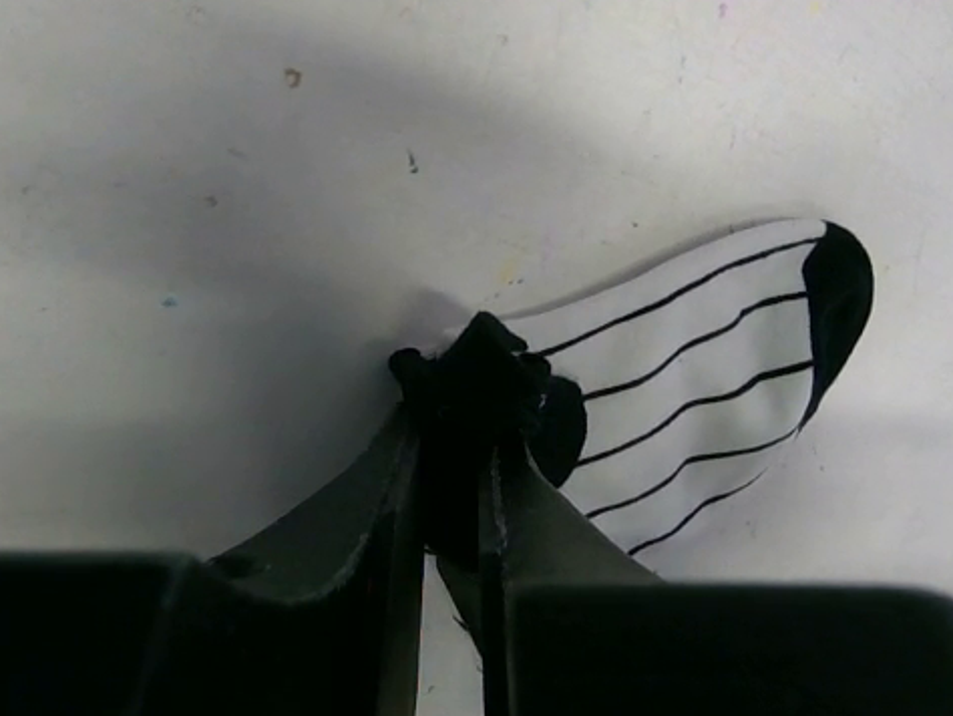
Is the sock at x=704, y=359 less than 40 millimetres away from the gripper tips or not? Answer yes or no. No
